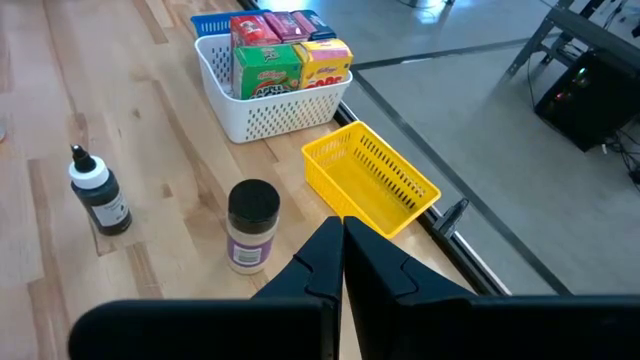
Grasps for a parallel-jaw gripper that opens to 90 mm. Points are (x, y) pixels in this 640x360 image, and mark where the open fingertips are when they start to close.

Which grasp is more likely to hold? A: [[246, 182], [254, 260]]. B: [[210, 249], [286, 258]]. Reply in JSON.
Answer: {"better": "A", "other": "slips"}

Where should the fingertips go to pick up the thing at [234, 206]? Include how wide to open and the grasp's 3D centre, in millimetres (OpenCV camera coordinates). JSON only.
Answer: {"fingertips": [[216, 215], [287, 221]], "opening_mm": 65, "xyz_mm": [-60, 36, 302]}

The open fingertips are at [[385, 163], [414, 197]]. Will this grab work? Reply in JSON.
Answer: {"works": false, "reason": "too_narrow"}

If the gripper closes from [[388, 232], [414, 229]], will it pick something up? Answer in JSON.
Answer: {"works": false, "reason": "finger_hits_object"}

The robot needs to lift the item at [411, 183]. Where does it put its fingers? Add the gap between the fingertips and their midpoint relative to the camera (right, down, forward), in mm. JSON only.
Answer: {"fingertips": [[397, 211], [424, 235]], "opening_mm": 43, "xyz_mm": [114, 53, 400]}

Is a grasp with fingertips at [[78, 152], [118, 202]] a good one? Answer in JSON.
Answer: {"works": true}

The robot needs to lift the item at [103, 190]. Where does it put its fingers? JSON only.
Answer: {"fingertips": [[59, 192], [124, 168]]}

